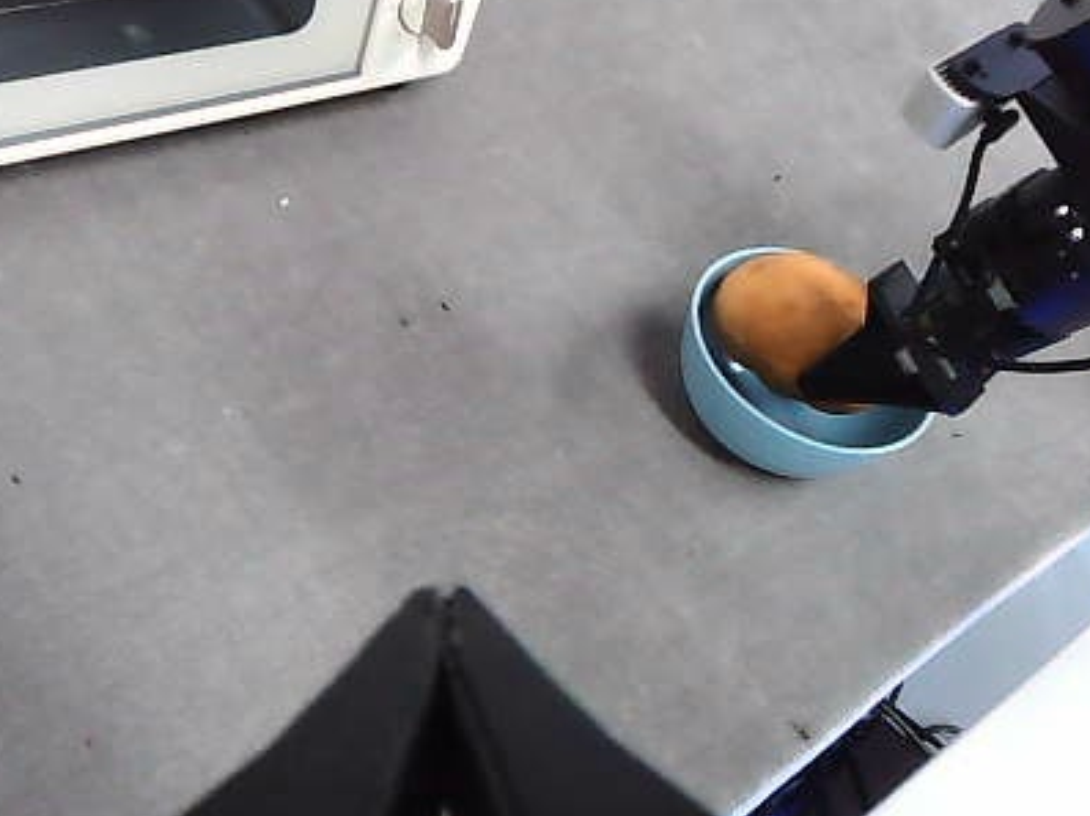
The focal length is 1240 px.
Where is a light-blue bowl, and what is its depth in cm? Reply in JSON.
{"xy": [778, 432], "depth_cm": 55.0}
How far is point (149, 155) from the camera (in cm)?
60.4
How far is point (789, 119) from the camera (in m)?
0.757
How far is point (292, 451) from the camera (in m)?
0.526
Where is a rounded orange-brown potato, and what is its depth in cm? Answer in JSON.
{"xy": [789, 306], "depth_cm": 55.4}
